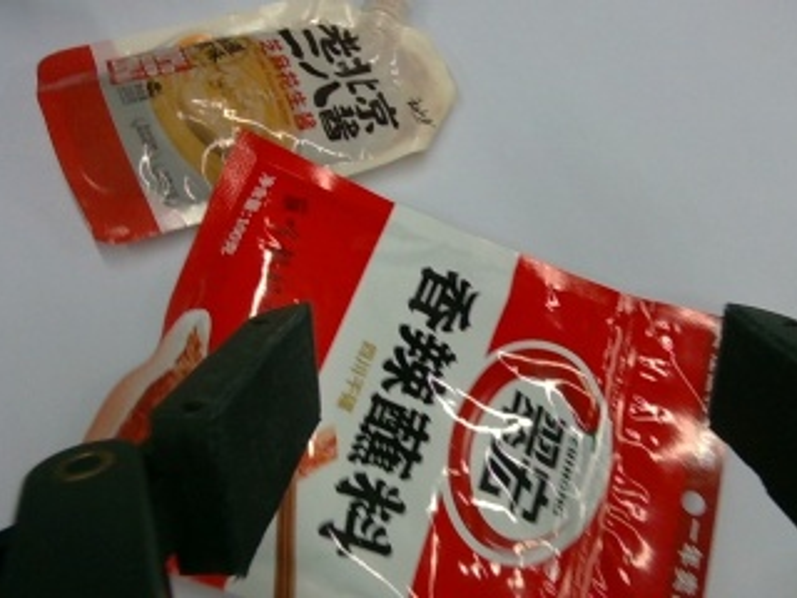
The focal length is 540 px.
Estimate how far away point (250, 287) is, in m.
0.193
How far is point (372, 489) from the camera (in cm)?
18.9
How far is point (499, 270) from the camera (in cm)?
23.1
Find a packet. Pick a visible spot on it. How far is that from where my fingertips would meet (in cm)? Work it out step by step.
Where the fingertips would meet: pixel (510, 330), depth ≈ 11.2 cm
Packet: pixel (312, 73), depth ≈ 23.0 cm
Ahead = object depth − fingertip depth = 23.0 − 11.2 = 11.8 cm
Right of the fingertips ≈ -7.5 cm
Down from the fingertips ≈ -10.2 cm
Straight-line distance = √(ahead² + right² + down²) = √(11.8² + (-7.5)² + (-10.2)²) = 17.3 cm
